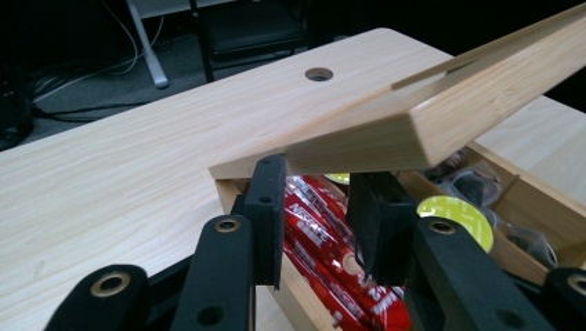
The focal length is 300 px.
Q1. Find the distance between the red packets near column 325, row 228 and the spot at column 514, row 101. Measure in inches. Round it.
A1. 6 in

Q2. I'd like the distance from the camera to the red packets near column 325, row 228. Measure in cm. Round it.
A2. 22 cm

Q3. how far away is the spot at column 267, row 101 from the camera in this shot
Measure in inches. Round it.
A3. 19 in

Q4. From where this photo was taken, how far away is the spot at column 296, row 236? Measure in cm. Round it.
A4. 22 cm

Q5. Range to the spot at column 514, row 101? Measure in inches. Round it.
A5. 3 in

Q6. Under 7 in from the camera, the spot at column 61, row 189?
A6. no

